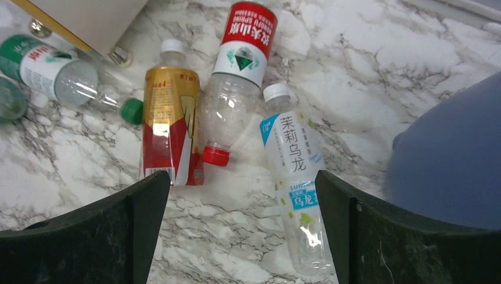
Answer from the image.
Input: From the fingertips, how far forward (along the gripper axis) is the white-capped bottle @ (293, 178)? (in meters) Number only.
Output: 0.061
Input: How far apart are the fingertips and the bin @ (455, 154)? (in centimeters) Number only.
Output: 14.8
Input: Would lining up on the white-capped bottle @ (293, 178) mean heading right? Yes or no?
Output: yes
